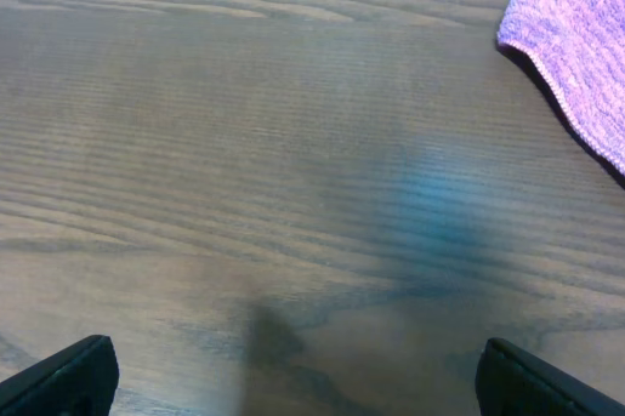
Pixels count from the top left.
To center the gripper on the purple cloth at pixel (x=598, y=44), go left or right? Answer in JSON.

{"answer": "right"}

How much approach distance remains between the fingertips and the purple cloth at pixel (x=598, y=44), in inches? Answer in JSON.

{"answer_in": 7.6}

